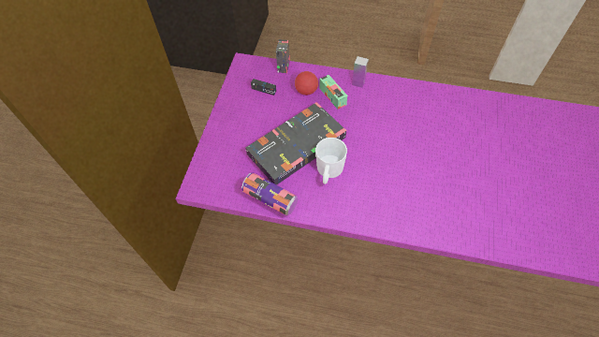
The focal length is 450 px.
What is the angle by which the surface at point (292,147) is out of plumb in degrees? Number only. 90
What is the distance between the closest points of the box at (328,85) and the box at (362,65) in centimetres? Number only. 5.5
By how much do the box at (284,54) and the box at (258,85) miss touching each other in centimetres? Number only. 6.8
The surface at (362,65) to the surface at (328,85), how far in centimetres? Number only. 10.5
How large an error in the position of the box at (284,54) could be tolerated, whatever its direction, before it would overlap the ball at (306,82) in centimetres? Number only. 5.6
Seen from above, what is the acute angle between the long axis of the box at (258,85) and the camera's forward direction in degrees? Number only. 67
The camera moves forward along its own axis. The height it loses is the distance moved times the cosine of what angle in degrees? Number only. 32
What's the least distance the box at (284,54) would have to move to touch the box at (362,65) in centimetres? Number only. 19.4
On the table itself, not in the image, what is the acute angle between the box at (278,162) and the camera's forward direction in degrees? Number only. 53
